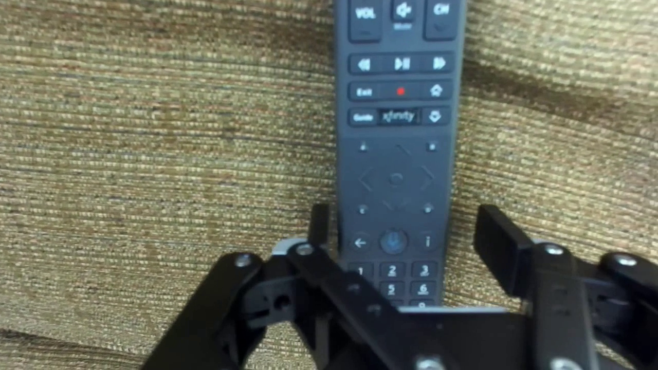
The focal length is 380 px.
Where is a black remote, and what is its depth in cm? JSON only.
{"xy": [398, 52], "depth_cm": 12.3}
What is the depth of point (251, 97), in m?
0.155
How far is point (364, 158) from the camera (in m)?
0.136
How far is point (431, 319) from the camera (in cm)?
9.3
